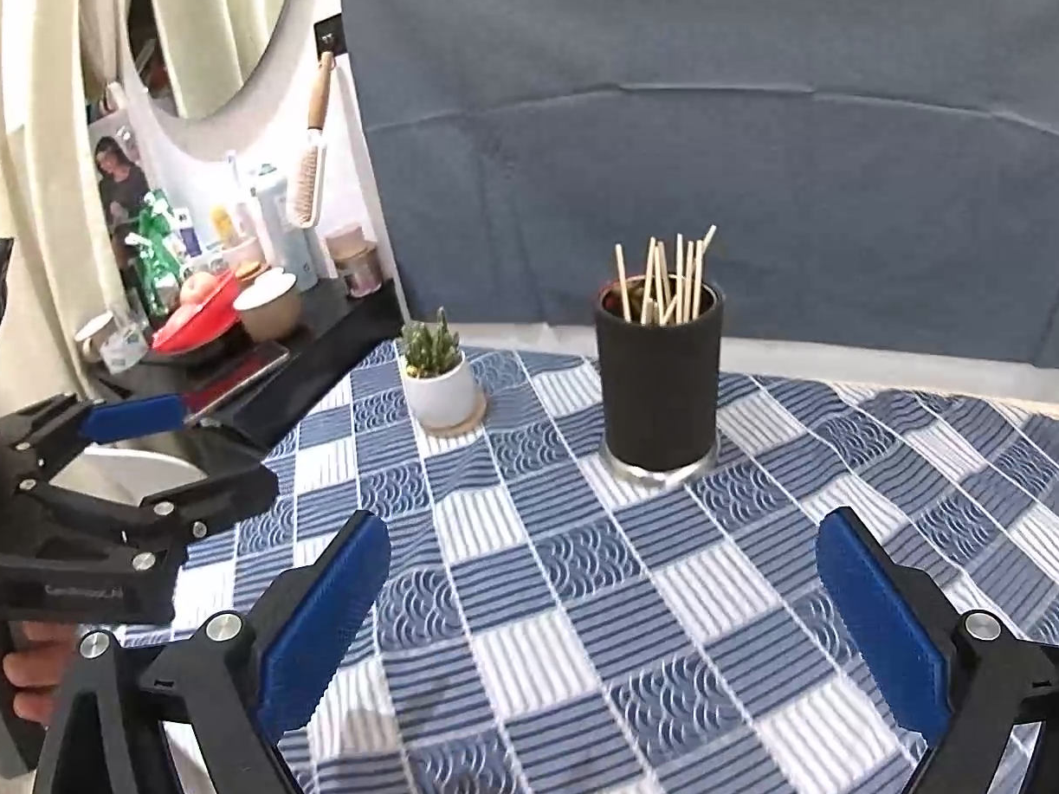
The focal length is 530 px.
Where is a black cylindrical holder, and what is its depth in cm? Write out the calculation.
Location: (657, 370)
Edges: (601, 380), (718, 381)
Span in pixels = √((718 − 601)² + (381 − 380)²) = 117 px
Physical span ≈ 10.2 cm
Depth = focal length × physical span ÷ span in pixels = 530 × 10.2 ÷ 117 = 46.2 cm
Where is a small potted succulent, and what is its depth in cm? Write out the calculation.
Location: (441, 389)
Edges: (411, 322), (456, 426)
Span in pixels = √((456 − 411)² + (426 − 322)²) = 113 px
Physical span ≈ 12.0 cm
Depth = focal length × physical span ÷ span in pixels = 530 × 12.0 ÷ 113 = 56.3 cm
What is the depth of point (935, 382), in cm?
59.8
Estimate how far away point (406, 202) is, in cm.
69.9
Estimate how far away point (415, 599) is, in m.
0.386
